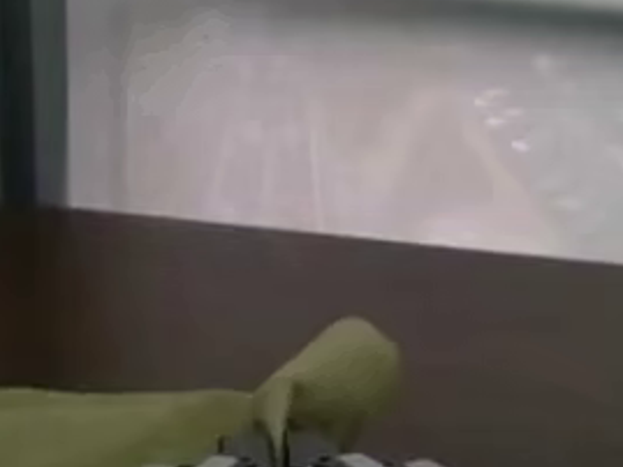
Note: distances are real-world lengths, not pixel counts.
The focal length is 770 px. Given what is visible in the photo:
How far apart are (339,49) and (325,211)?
15.5 cm

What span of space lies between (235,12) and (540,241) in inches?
14.60

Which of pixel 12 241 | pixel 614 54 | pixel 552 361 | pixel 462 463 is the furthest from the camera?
pixel 614 54

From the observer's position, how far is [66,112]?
685mm

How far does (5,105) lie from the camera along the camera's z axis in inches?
26.69

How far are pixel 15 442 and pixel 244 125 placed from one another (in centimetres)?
46.0

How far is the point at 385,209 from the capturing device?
759mm

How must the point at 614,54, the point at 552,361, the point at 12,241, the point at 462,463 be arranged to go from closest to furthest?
the point at 462,463 → the point at 552,361 → the point at 12,241 → the point at 614,54

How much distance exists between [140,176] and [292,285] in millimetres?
271

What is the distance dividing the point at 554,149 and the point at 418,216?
0.462ft

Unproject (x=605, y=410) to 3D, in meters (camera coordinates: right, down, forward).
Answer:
(0.156, 0.095, 0.419)

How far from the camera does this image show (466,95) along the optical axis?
2.383ft

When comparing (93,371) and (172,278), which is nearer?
(93,371)

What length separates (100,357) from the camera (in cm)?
41.6

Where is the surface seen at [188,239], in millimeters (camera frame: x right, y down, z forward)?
(-98, 5, 597)

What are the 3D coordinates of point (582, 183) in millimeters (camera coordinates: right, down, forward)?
(258, -47, 761)

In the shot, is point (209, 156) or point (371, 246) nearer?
point (371, 246)

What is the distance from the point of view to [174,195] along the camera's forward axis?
742 mm

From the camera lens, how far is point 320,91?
717 millimetres

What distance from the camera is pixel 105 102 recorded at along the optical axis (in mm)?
706

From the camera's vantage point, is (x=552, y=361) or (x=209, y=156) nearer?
(x=552, y=361)

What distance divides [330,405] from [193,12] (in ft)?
1.67

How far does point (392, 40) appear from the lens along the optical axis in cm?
70.5
